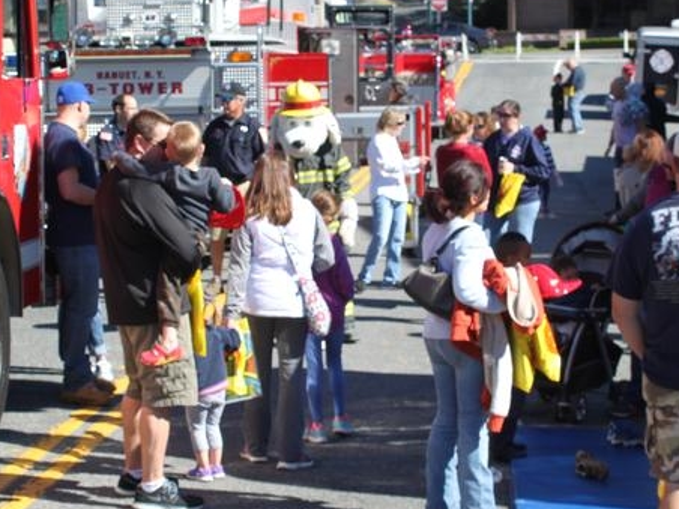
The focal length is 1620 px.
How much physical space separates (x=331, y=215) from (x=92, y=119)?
904 centimetres

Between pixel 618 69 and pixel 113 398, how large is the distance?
41.9 meters

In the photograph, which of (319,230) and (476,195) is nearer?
(476,195)

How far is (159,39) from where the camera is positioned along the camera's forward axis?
18.6m

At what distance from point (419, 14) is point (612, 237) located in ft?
163

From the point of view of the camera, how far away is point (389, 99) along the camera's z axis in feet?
66.2

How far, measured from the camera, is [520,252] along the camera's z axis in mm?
8088

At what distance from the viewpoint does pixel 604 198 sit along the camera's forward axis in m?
23.6

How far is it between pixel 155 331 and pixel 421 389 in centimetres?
347

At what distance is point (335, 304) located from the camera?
29.5ft

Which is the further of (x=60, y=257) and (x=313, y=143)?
(x=313, y=143)

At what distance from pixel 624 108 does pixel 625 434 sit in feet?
36.9

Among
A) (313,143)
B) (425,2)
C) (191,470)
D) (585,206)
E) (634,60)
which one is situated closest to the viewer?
(191,470)

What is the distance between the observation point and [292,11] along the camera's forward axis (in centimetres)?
2732

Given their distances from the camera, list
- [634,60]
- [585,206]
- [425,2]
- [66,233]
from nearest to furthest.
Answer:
[66,233] < [585,206] < [634,60] < [425,2]

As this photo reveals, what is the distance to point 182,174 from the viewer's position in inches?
304

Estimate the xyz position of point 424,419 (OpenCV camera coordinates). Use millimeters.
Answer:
(512, 997, 9772)

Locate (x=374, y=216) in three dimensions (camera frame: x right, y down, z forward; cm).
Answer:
(32, -34, 1452)

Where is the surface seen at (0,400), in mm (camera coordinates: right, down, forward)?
(-1840, 791, 8752)

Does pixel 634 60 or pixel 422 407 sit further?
pixel 634 60

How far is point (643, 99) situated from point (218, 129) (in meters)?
10.1

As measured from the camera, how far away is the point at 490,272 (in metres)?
7.07

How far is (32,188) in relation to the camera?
33.5 ft
